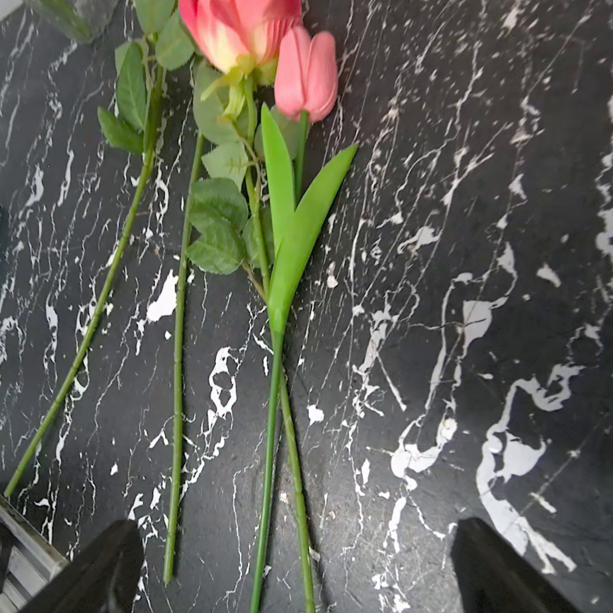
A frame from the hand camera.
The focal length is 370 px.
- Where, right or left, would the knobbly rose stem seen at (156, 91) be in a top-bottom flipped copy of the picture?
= left
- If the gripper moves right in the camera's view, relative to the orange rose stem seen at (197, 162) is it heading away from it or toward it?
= away from it
